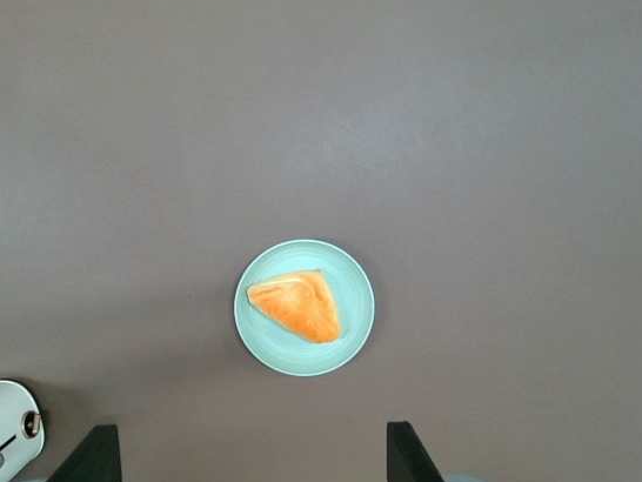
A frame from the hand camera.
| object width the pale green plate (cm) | 20.4 |
